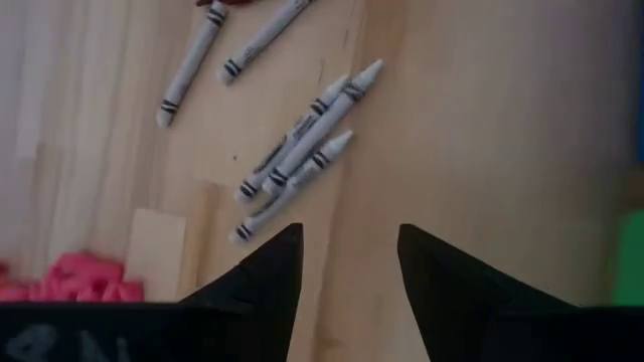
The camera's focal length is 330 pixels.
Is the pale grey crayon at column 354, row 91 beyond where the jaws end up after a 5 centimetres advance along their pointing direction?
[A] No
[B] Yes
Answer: [B]
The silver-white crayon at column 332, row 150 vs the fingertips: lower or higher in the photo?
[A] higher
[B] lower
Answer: [A]
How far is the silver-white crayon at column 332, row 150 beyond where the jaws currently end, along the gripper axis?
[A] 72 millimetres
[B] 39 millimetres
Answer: [A]
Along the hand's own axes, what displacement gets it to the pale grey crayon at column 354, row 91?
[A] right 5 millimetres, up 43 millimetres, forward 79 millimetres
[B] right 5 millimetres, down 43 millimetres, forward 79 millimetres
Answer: [A]
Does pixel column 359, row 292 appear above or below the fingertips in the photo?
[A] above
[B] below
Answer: [B]
